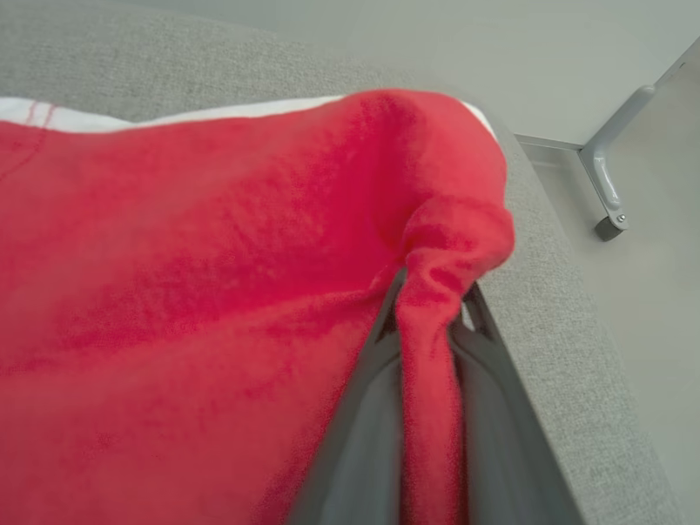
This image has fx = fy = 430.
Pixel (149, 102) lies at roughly 8.5in from the camera.
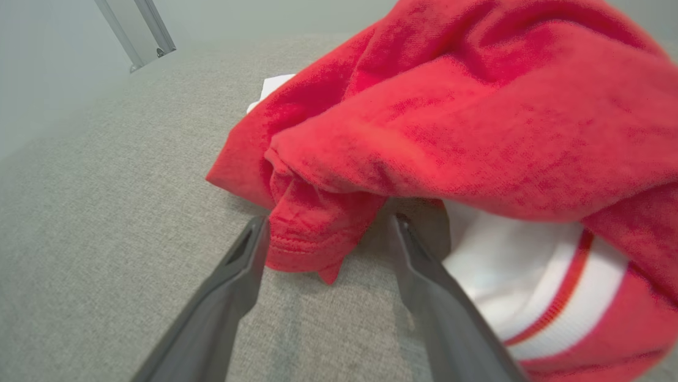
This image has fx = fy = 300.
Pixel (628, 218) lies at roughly 3.0in from the camera.
